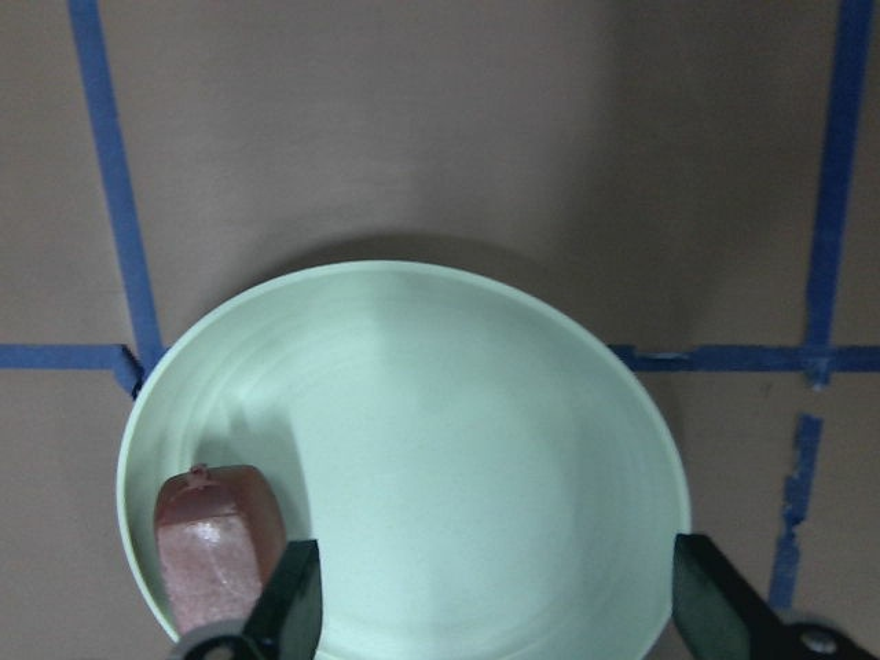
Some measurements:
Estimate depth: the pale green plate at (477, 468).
It's 9.4 inches away.
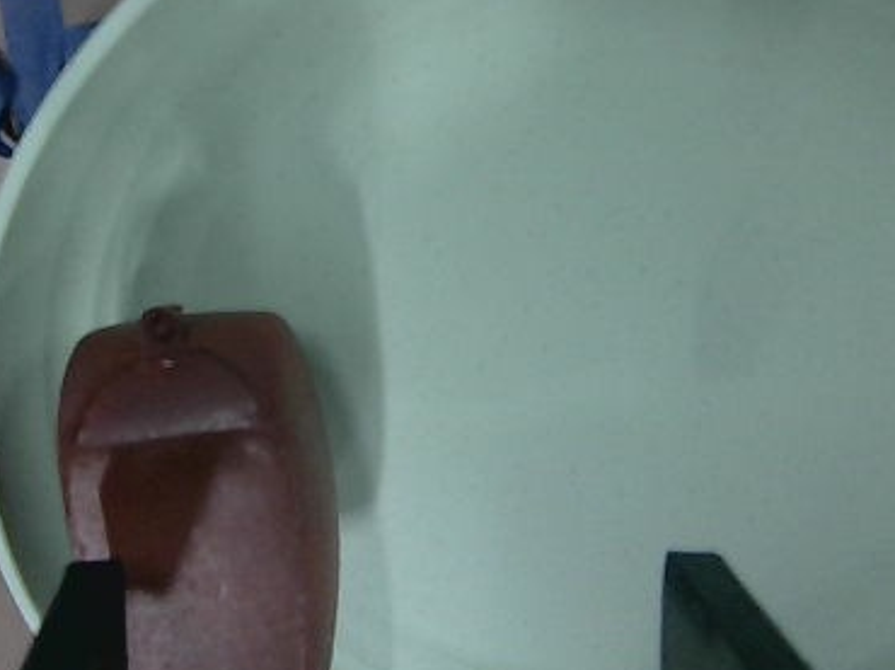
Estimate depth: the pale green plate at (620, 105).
It's 6.3 inches away.
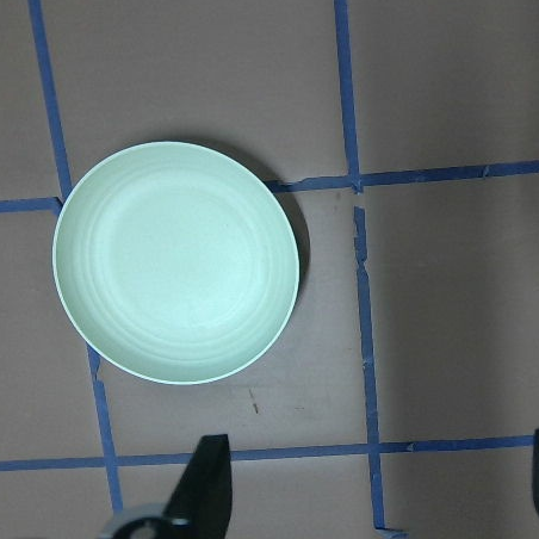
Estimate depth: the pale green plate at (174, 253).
It's 18.3 inches away.
